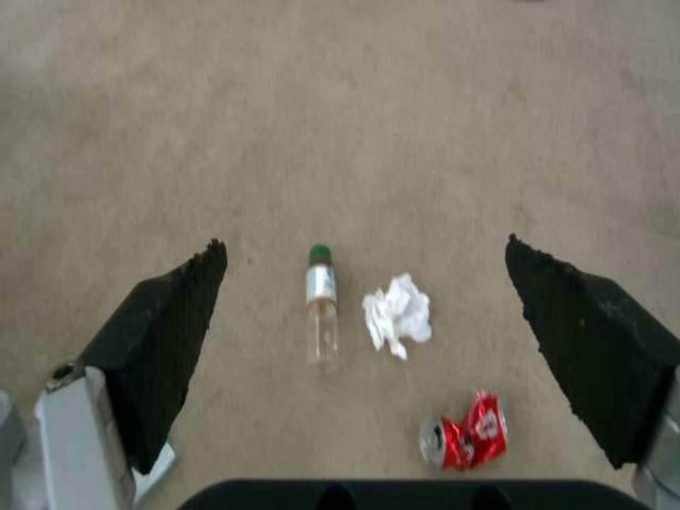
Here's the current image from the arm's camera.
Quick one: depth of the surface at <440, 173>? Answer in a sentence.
The depth is 75.3 cm.
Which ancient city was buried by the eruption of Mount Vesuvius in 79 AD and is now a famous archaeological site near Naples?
The city was Pompeii.
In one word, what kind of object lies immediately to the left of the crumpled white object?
Bottle
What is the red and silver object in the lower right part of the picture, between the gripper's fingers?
It is a crushed drink can.
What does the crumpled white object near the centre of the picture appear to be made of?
Paper or tissue
